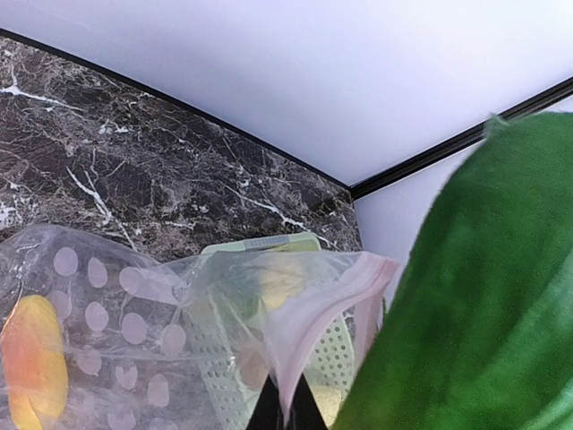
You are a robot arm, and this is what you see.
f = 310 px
Give me the range from the camera to the surface at column 150, row 21.
In this image, the depth of the surface at column 150, row 21 is roughly 13.2 in.

How distant is the surface at column 309, row 418 from the surface at column 475, row 102?
The surface at column 475, row 102 and the surface at column 309, row 418 sit about 28.4 in from each other.

Estimate the true distance between the surface at column 218, row 230 and the surface at column 150, row 21.
Taking depth into account, the surface at column 218, row 230 and the surface at column 150, row 21 are 12.4 in apart.

What's the distance between the surface at column 381, row 26 and the surface at column 320, row 394?
distance from the surface at column 381, row 26 to the surface at column 320, row 394 is roughly 22.1 in

Let me know the depth of the surface at column 475, row 102.
Along the camera's viewing axis, the surface at column 475, row 102 is 21.9 in out.

Work out which of the surface at column 110, row 183 and the surface at column 218, row 230 is closer to the camera.
Looking at the surface at column 110, row 183 and the surface at column 218, row 230, the camera sits closer to the surface at column 110, row 183.

Is the surface at column 381, row 26 farther from the camera than the surface at column 309, row 418, or is it the other way around?
Looking at the surface at column 381, row 26 and the surface at column 309, row 418, the one further back is the surface at column 381, row 26.

